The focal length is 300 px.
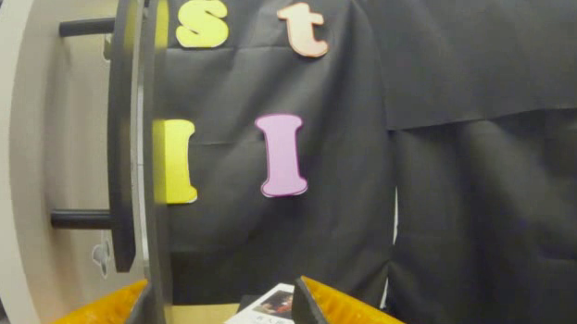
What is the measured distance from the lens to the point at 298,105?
38.08 inches

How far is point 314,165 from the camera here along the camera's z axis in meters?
0.971

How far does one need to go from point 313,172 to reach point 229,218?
31.7 centimetres

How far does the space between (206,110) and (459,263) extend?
3.455 ft

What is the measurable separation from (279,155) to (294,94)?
0.243m

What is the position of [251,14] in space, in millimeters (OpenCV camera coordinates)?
(-107, -622, 973)

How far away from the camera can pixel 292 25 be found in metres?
1.005

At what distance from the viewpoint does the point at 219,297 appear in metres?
0.864

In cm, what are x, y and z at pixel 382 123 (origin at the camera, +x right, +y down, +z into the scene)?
(35.0, -15.7, 104.4)

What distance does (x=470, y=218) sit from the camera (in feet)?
2.817

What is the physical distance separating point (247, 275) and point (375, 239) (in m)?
0.472

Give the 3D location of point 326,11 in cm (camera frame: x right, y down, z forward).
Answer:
(18.4, -67.1, 104.2)

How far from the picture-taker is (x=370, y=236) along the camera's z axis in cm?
100.5

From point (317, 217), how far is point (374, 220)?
223 millimetres

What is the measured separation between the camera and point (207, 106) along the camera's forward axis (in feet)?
2.980

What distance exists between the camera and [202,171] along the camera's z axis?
2.897 feet

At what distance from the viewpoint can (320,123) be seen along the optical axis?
97.5 cm

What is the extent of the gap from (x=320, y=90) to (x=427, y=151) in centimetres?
43.4
